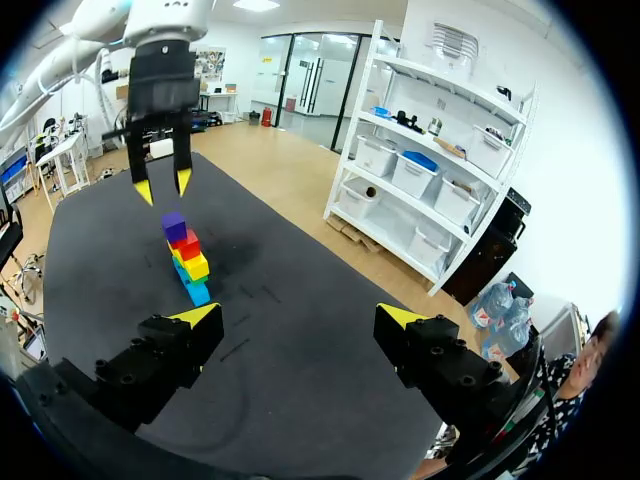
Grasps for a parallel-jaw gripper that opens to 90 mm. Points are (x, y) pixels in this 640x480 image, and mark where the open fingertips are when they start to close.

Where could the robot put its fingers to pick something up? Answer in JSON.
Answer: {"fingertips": [[161, 246], [198, 229]]}

